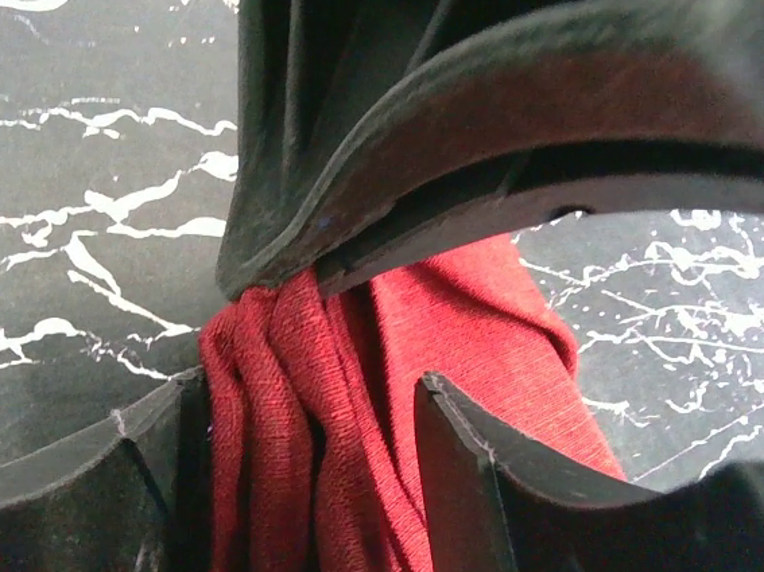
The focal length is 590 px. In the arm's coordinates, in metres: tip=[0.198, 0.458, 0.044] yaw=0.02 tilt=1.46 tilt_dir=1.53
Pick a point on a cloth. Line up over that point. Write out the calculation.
Cloth: pixel (314, 361)
Going straight down, the gripper lands at: (307, 381)
Gap right in the picture ~ -0.008 m
Gap up in the picture ~ -0.007 m, ignoring height (the point only appears above the landing spot because of the viewpoint)
Picture right, in the arm's axes = (cos(yaw), sin(yaw)) = (cos(0.02), sin(0.02)) = (1.000, 0.020)
Picture up, in the arm's axes = (-sin(yaw), cos(yaw)) = (-0.020, 1.000)
Move = gap right * picture right + gap up * picture up = -0.008 * (1.000, 0.020) + (-0.007) * (-0.020, 1.000) = (-0.008, -0.007) m
New position = tip + move = (0.198, 0.458) + (-0.008, -0.007) = (0.190, 0.451) m
Length of the move = sqrt((-0.008)**2 + (-0.007)**2) = 0.011 m
Lined up already (within 0.02 m)? 0.011 < 0.02, so yes
